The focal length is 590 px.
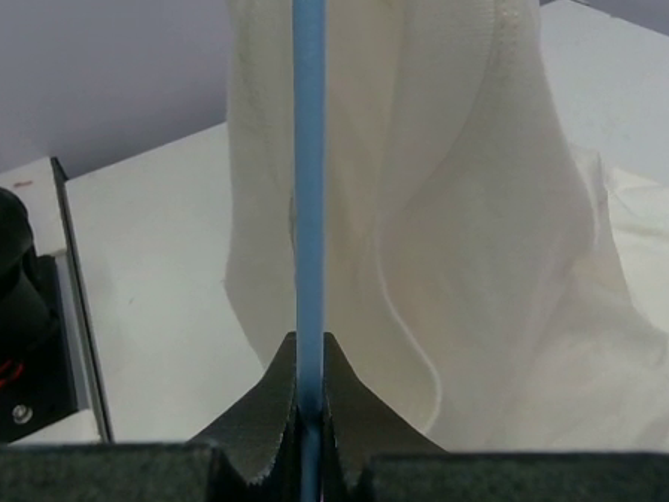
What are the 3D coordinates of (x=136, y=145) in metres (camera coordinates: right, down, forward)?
(-0.248, -0.132, 0.727)

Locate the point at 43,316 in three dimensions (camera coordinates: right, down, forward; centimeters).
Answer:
(-23.2, 5.2, 45.7)

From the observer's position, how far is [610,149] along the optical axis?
0.559 meters

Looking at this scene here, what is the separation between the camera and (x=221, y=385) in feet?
1.375

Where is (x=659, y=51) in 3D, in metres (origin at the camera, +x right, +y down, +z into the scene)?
(0.372, -0.228, 0.681)

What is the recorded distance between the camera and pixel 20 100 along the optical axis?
2.104 feet

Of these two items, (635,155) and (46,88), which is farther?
(46,88)

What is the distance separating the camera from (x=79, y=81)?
657 mm

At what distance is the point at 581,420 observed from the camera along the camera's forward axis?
0.350 metres

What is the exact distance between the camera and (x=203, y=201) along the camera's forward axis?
1.946 feet

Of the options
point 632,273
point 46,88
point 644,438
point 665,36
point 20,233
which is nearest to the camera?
point 644,438

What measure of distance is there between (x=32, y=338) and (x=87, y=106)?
0.333 meters

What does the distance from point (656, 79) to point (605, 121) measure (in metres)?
0.101

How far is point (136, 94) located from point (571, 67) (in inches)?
20.02

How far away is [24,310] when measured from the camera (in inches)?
17.14

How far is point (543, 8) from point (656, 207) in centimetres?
44.2

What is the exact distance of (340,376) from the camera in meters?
0.113

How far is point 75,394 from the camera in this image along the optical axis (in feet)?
1.379

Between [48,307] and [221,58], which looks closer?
[48,307]

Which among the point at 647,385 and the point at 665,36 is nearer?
the point at 647,385

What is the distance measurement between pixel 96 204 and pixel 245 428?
0.592 meters

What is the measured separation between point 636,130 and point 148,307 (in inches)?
19.18

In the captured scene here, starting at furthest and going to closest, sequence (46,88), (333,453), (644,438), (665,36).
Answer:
1. (665,36)
2. (46,88)
3. (644,438)
4. (333,453)
